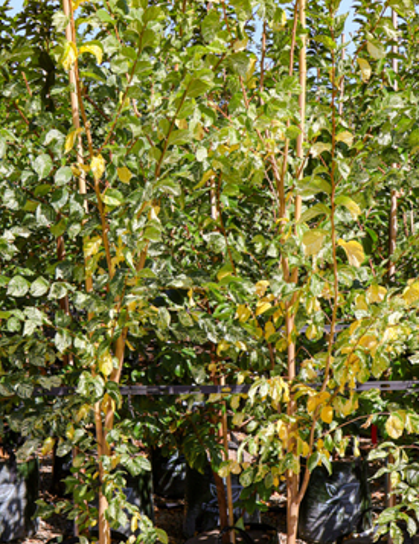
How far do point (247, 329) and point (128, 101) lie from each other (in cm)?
79

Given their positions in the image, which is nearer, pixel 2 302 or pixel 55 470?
pixel 2 302

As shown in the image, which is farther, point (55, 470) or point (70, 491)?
point (55, 470)

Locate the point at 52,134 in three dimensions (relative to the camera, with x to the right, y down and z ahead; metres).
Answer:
(-0.41, -0.36, 2.26)

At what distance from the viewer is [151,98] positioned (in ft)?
7.52

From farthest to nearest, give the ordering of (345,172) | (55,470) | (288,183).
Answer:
(55,470), (288,183), (345,172)

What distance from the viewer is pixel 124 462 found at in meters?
2.59

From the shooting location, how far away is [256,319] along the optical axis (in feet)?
8.72

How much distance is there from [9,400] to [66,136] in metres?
1.08

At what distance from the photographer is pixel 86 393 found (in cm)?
239

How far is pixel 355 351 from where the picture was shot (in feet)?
7.71

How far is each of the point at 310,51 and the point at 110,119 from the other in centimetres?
101

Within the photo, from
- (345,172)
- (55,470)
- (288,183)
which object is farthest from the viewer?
(55,470)

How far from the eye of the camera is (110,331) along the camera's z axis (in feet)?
7.96

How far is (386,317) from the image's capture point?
2259mm

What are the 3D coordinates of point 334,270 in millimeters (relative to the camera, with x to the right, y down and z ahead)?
(340, -5, 2366)

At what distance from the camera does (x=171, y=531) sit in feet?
16.2

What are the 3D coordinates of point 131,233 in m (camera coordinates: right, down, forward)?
(-0.21, -0.10, 2.31)

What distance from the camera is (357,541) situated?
11.7 feet

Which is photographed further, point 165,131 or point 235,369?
point 235,369

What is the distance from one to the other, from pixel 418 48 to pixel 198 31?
856mm

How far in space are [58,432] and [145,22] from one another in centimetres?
127

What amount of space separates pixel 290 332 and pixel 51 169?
2.73ft
